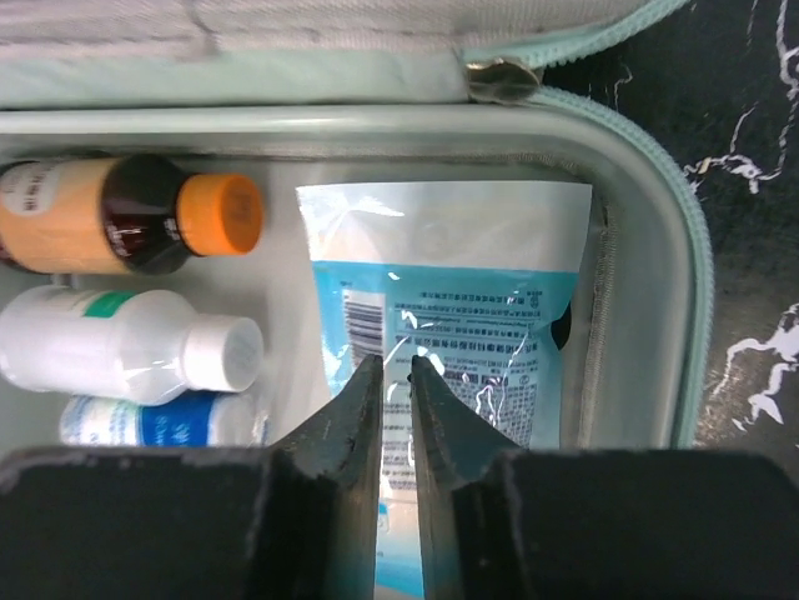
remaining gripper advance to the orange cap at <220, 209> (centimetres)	4.6
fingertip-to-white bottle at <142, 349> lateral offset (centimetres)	left: 9.4
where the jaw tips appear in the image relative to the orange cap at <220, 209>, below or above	below
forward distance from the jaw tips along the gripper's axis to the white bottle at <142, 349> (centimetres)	2.1
